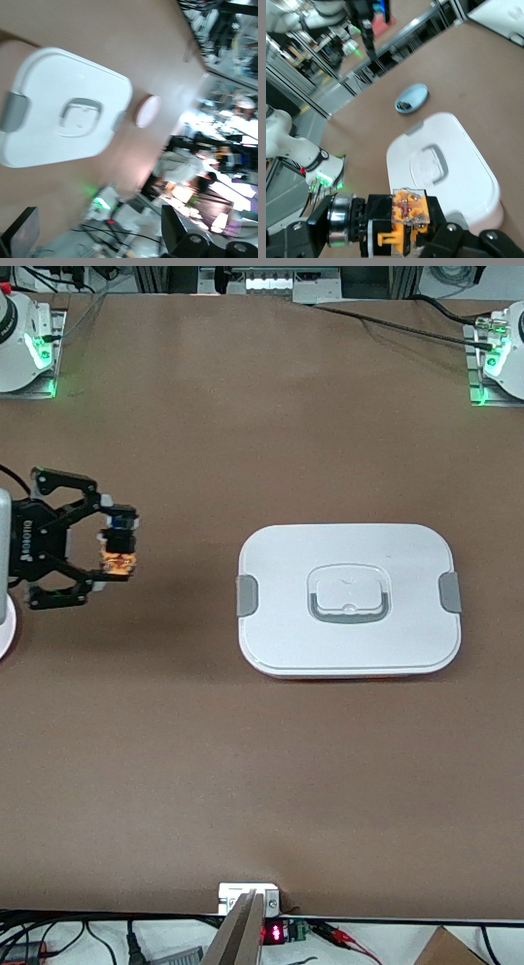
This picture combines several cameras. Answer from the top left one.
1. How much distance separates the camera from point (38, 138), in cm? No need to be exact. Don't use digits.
Thirty-eight centimetres.
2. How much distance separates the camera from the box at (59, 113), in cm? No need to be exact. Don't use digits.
Thirty-eight centimetres.
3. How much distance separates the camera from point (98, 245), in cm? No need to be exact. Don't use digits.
One hundred twenty-two centimetres.
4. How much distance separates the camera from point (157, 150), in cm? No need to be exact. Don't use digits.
One hundred sixty-seven centimetres.
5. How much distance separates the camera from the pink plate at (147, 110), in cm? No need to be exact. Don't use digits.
One hundred six centimetres.
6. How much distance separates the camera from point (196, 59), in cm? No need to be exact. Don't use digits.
One hundred thirty-three centimetres.
